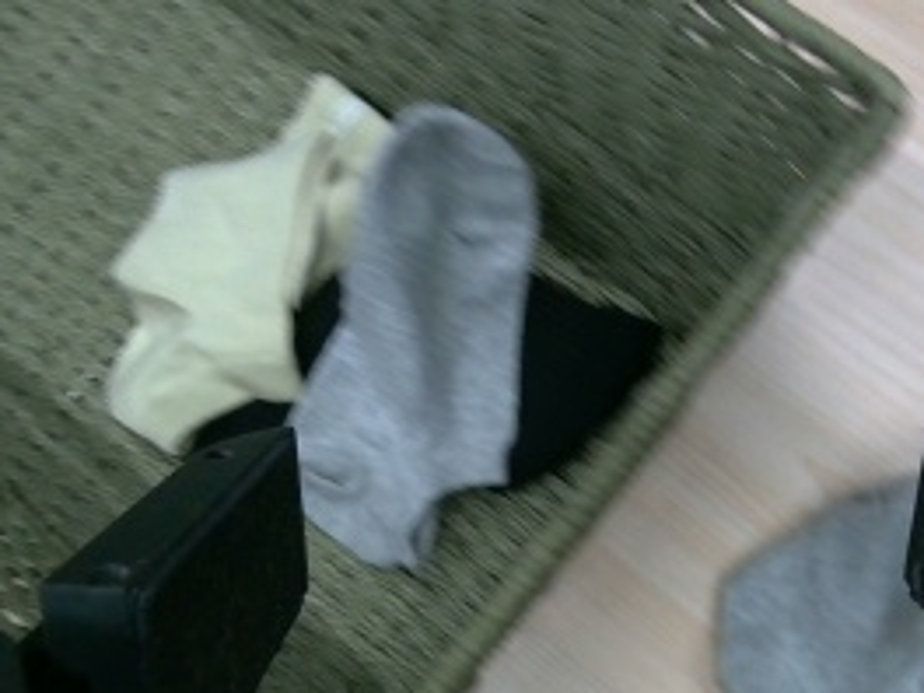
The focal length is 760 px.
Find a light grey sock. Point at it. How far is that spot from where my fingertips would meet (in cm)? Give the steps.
Where the fingertips would meet: at (601, 464), depth ~ 11.2 cm
Light grey sock: at (404, 411), depth ~ 24.8 cm
Forward = object depth - fingertip depth = 24.8 - 11.2 = 13.6 cm
Right of the fingertips ~ -5.3 cm
Down from the fingertips ~ -0.9 cm
Total distance = sqrt(forward**2 + right**2 + down**2) = sqrt(13.6**2 + (-5.3)**2 + (-0.9)**2) = 14.6 cm
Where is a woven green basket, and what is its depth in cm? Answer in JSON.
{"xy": [5, 113], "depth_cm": 31.3}
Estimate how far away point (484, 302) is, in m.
0.25
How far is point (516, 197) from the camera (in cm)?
23.4
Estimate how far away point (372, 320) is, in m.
0.23
